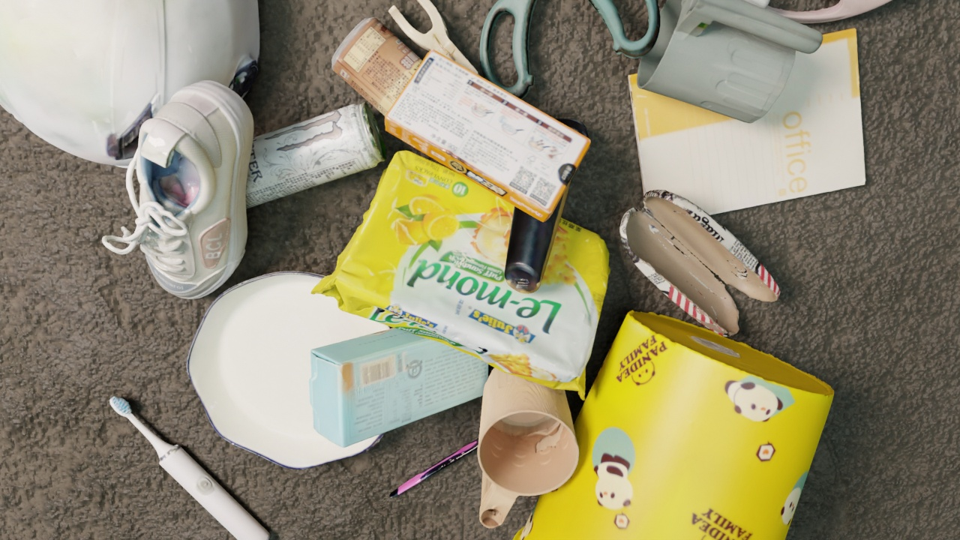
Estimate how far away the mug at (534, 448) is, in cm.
62.2
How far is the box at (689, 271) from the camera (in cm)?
63.2
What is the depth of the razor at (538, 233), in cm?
59.7
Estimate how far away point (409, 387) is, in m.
0.599
